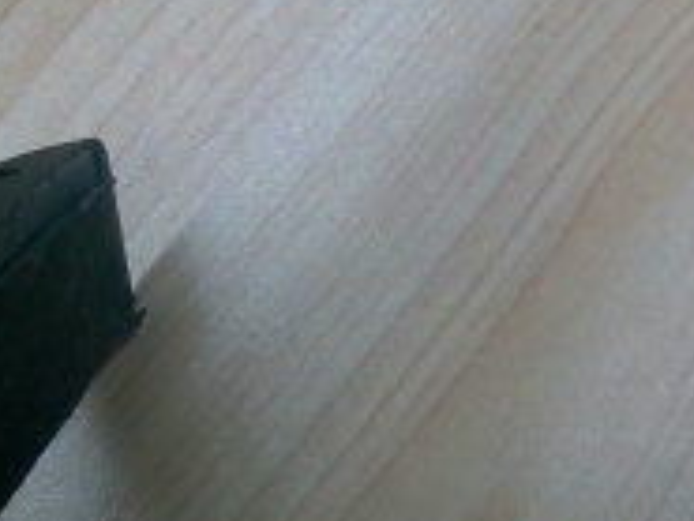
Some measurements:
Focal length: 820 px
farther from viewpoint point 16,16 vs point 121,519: point 16,16
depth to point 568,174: 3.9 inches
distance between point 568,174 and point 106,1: 2.6 inches
